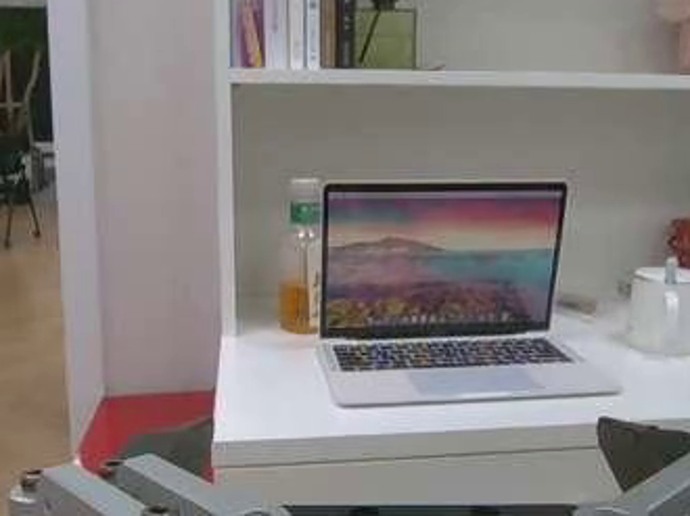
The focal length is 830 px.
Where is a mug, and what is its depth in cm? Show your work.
Pixel: (665, 322)
Opposite edges: (665, 264), (665, 354)
Size in the image = 354 - 264 = 90 px
Actual size ≈ 11.2 cm
Distance = focal length · actual size / size in the image = 830 · 11.2 / 90 = 103.3 cm
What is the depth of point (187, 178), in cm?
128.1
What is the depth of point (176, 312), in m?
1.315
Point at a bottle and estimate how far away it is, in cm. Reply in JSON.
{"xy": [300, 280], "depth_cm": 108.6}
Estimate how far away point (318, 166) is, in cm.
129.5
